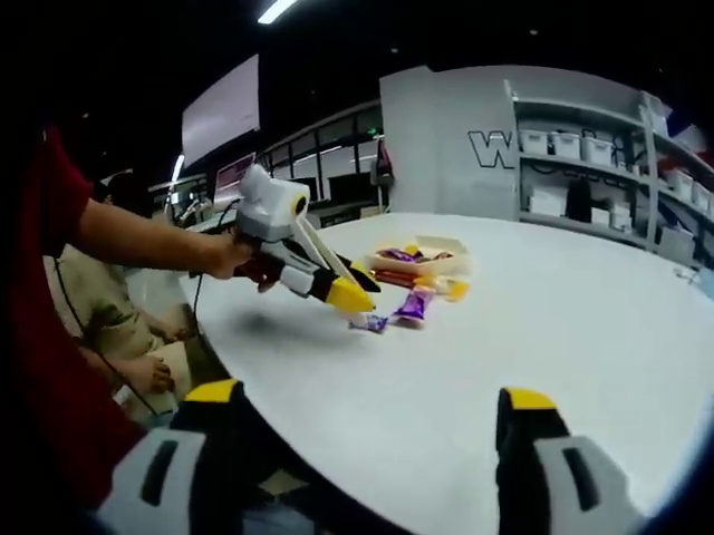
### Work out how far the point at [330, 216] is from the camera's viewpoint. In meters, please. No need to be exact.
2.3

### Work out how far the point at [366, 470] is from the camera's viewpoint. In meters, please. No need to be exact.
0.1

### Work out how far the point at [344, 162] is from the camera's viewpoint. In meters, please. No need to be exact.
3.7

### Work out how far the point at [253, 226] is from the camera's viewpoint. In meters, please. No need to be exact.
0.2

### Work out how far the point at [372, 119] is from the camera's viewpoint. In meters, please. No need to be exact.
3.1

### Work out how far the point at [393, 210] is from the camera's viewpoint. In meters, please. No need to be exact.
2.9

